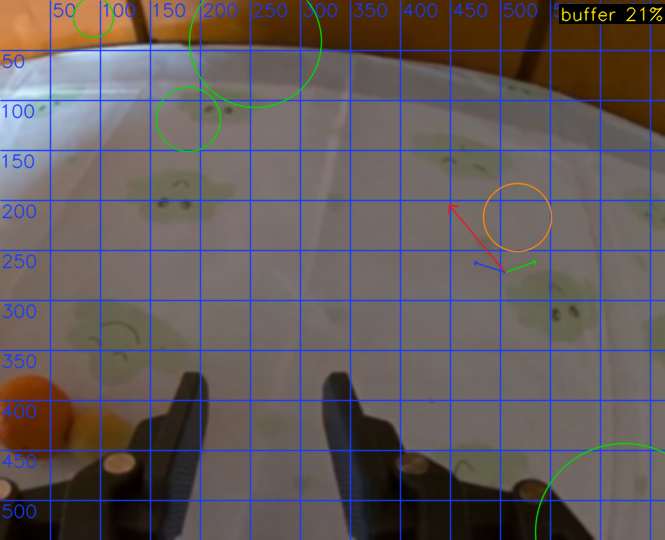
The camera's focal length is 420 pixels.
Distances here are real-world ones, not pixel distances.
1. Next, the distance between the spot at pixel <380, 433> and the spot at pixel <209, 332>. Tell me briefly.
The distance is about 4.9 inches.
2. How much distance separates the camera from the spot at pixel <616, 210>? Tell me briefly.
That's 10.4 inches.
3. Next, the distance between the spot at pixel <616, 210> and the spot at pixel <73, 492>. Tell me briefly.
Looks like 13.7 inches.
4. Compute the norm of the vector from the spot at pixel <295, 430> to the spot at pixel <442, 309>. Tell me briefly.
The distance is about 3.8 inches.
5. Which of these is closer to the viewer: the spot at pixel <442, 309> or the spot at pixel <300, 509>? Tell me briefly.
That would be the spot at pixel <300, 509>.
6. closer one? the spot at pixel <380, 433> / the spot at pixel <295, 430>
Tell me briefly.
It looks like the spot at pixel <380, 433> is nearer.
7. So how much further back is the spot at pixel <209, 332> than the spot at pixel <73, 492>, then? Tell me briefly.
5.4 inches more distance.
